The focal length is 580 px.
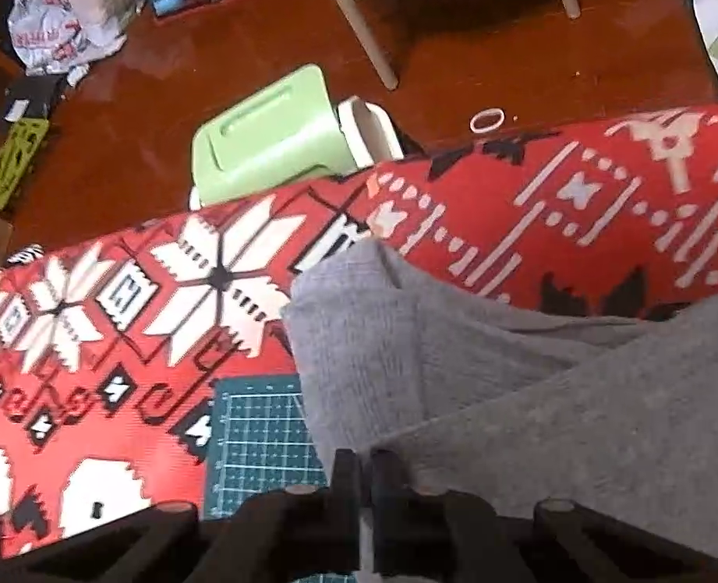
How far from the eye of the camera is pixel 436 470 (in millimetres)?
165

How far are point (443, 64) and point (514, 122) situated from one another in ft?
0.67

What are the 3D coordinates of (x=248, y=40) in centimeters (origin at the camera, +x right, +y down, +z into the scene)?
(-27.8, -63.6, 135.2)

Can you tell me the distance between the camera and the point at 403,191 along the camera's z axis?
0.26 metres

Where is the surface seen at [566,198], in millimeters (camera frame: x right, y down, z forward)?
(85, -39, 227)

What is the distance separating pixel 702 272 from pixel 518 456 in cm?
10.5

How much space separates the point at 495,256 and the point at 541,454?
9.8 centimetres

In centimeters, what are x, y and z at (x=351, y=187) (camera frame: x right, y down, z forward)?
(-0.3, -5.0, 27.7)

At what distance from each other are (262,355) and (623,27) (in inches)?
34.92

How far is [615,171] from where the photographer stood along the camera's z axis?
22.0cm

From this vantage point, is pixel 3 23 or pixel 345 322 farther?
pixel 3 23

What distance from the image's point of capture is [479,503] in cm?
9.0

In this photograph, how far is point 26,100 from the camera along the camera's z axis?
188.0 cm

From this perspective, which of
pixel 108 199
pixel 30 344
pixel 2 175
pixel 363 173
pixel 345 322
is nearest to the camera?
pixel 345 322

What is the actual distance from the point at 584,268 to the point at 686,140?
0.244 ft

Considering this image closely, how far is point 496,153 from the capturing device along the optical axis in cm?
24.8

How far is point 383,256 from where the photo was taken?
24.1 centimetres

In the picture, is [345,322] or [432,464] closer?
[432,464]

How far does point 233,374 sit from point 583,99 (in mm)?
760

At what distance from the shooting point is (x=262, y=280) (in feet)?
0.92

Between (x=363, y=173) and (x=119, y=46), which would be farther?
(x=119, y=46)

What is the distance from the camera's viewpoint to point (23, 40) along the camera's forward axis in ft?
6.18

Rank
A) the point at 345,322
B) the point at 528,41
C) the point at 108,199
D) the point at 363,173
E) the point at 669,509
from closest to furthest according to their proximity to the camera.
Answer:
the point at 669,509, the point at 345,322, the point at 363,173, the point at 528,41, the point at 108,199
